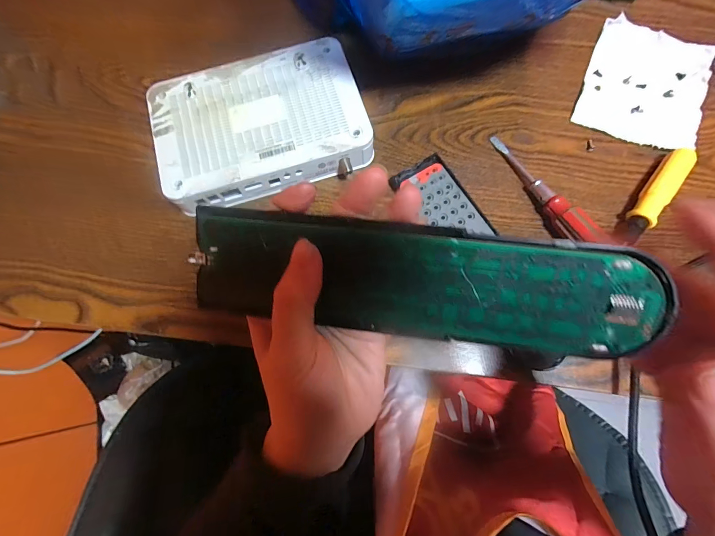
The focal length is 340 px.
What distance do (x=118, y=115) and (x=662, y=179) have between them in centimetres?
48.8

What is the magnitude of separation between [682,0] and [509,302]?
1.459 ft

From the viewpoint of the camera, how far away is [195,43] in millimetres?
351

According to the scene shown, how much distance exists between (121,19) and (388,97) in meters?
0.283

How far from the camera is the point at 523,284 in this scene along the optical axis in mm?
132

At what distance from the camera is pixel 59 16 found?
341mm

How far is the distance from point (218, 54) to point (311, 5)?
0.107m

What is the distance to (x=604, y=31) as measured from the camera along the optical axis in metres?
0.333

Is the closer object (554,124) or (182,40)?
(554,124)

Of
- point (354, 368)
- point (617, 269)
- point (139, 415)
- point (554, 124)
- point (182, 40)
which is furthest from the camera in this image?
point (139, 415)

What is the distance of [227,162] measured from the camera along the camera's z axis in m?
0.276

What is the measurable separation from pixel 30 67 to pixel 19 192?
5.48 inches

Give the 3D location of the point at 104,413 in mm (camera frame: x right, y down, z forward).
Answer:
(-531, 305, 709)

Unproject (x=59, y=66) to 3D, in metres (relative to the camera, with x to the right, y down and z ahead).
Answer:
(-0.292, -0.197, 0.331)

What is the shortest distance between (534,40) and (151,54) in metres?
0.386

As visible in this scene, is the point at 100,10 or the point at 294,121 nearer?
the point at 294,121

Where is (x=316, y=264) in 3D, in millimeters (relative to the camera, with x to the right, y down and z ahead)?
(-17, -1, 143)

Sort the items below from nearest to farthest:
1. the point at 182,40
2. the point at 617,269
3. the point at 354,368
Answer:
the point at 617,269 < the point at 354,368 < the point at 182,40

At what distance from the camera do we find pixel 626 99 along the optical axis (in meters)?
0.317

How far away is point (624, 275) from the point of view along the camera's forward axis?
0.122m

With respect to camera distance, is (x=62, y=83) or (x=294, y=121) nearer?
(x=294, y=121)

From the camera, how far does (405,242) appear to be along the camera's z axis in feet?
0.456

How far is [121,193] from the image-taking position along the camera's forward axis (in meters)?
0.298
